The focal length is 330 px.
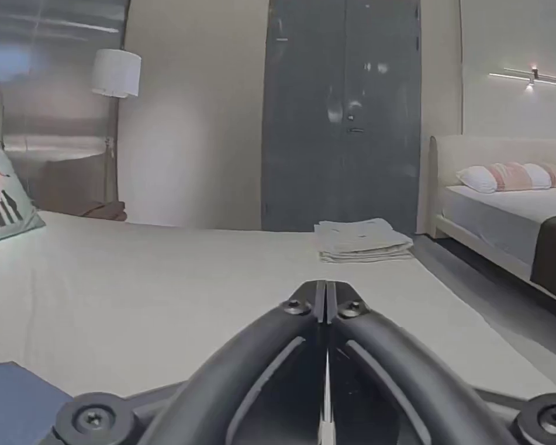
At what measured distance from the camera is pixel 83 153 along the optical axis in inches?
90.87

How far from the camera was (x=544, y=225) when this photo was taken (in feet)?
4.423

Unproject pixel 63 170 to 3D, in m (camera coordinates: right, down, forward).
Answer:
(-1.540, -0.273, 2.073)

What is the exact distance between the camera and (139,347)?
58.5 centimetres

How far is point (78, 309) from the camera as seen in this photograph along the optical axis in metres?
0.677

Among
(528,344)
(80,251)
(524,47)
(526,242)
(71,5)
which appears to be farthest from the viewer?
(524,47)

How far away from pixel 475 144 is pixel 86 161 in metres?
3.300

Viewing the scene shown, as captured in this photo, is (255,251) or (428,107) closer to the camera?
(255,251)

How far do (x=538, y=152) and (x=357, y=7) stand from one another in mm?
2298

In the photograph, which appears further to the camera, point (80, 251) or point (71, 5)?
point (71, 5)

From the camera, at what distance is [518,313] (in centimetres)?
143.5

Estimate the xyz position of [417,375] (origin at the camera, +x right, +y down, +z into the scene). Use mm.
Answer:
(30, 37, 69)

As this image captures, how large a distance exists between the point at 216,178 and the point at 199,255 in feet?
6.244

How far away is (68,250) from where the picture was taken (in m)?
0.997

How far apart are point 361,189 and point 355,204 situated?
0.495 feet

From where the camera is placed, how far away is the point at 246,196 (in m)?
2.929

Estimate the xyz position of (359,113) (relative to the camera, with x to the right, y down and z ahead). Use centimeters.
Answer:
(70.5, -94.8, 272.4)

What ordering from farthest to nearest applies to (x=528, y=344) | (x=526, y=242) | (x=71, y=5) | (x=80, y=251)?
(x=71, y=5) → (x=526, y=242) → (x=528, y=344) → (x=80, y=251)

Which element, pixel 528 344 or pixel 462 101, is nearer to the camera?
pixel 528 344

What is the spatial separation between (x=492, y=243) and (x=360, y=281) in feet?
4.866

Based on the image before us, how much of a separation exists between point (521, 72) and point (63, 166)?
4216mm

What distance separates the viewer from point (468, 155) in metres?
2.547

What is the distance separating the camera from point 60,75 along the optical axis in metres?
1.862
